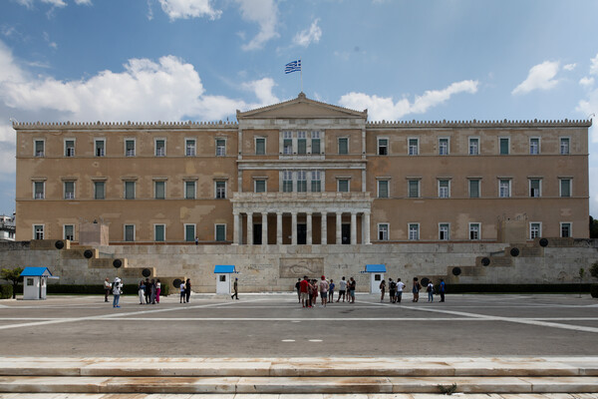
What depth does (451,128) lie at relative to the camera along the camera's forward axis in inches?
2098

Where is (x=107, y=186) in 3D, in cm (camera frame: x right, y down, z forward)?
(-1906, -134, 5256)

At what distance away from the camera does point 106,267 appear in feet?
122

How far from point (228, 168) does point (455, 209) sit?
2286cm

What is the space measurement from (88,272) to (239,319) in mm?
23149

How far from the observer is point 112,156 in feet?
174

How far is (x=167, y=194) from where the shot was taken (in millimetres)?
52406

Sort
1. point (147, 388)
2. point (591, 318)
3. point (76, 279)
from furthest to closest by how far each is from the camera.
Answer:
point (76, 279) → point (591, 318) → point (147, 388)

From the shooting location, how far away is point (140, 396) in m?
8.42

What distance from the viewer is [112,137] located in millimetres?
53375

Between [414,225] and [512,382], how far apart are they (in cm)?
4387

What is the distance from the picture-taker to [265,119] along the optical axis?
5294 cm

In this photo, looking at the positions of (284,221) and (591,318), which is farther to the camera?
(284,221)

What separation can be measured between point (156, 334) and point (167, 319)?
412 cm

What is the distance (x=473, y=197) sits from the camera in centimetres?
5228

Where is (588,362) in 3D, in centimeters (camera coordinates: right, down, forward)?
(546, 307, 998)

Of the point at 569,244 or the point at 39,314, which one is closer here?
the point at 39,314

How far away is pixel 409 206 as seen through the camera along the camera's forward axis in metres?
52.2

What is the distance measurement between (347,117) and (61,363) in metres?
45.4

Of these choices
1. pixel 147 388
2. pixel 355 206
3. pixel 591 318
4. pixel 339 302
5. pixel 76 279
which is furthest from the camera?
pixel 355 206

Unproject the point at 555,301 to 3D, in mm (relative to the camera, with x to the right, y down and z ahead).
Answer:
(13616, 5420, 28078)

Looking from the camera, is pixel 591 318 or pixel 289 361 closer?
pixel 289 361

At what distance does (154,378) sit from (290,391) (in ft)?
8.04
